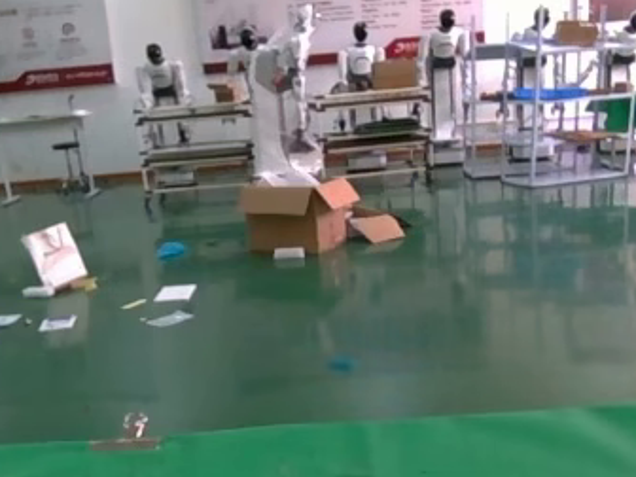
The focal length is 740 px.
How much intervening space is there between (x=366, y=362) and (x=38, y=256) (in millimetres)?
1820

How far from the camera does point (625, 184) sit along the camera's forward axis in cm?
616.5

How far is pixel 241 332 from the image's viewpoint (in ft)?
10.75

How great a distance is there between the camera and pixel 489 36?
7.00m

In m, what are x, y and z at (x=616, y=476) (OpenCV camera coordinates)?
(0.256, 0.204, 0.623)

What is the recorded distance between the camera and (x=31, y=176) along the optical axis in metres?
6.89

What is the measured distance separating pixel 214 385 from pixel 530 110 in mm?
4523

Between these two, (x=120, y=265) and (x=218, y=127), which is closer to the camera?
(x=120, y=265)

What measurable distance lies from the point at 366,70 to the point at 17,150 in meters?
3.24

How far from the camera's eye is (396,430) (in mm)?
730

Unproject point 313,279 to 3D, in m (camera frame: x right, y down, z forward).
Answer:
(-0.026, 0.224, 4.010)

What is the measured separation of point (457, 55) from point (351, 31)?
1.00 metres

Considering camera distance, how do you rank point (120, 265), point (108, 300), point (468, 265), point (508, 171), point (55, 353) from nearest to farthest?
point (55, 353), point (108, 300), point (468, 265), point (120, 265), point (508, 171)

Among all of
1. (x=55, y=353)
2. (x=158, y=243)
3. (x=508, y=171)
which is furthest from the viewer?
(x=508, y=171)

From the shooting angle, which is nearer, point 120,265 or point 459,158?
point 120,265

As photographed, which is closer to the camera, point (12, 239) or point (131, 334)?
point (131, 334)

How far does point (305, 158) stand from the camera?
5577 mm

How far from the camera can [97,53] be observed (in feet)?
22.40

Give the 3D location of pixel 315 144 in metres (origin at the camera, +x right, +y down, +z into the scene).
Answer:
(-0.023, -0.697, 5.684)

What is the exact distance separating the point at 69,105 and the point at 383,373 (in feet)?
16.68

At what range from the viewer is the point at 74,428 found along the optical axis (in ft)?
8.06

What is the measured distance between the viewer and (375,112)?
6.86 metres

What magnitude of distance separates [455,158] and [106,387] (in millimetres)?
4711
